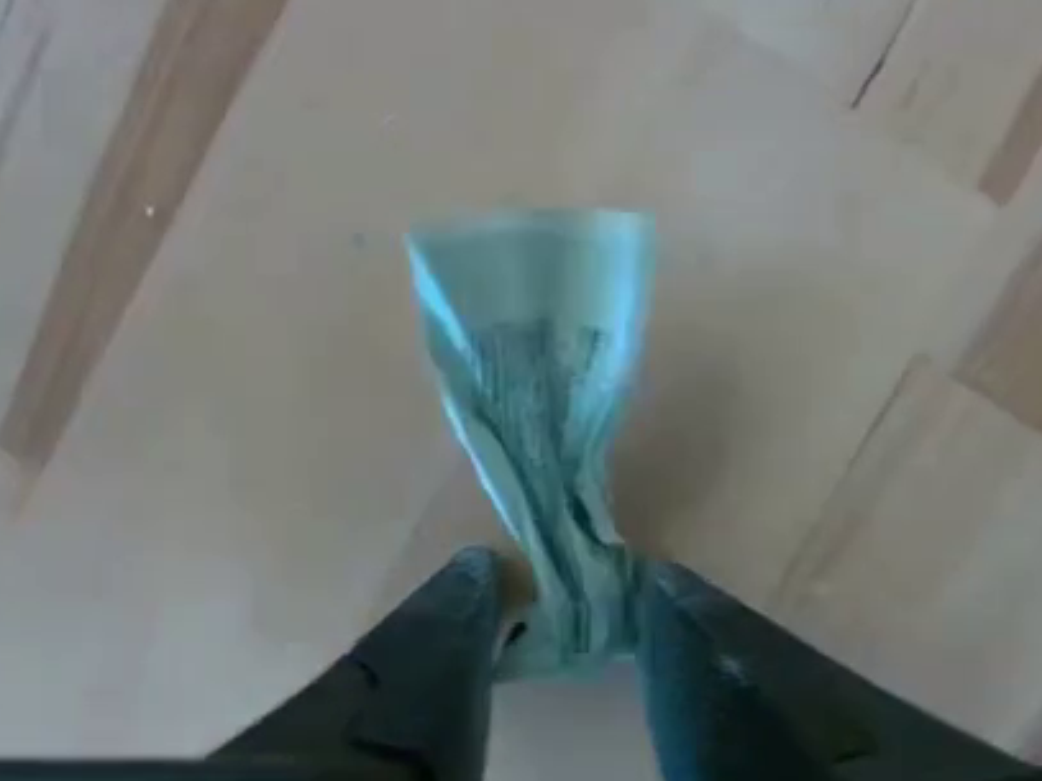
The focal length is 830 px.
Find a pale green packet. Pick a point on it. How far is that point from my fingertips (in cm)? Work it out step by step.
Where the fingertips would meet: pixel (574, 602), depth ~ 11.0 cm
Pale green packet: pixel (528, 277), depth ~ 9.0 cm
Forward = object depth - fingertip depth = 9.0 - 11.0 = -2.0 cm
Right of the fingertips ~ -0.7 cm
Down from the fingertips ~ -3.8 cm
Straight-line distance = sqrt(forward**2 + right**2 + down**2) = sqrt((-2.0)**2 + (-0.7)**2 + (-3.8)**2) = 4.4 cm
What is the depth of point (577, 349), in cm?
8.9
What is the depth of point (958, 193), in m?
0.095
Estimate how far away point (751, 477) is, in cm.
9.9
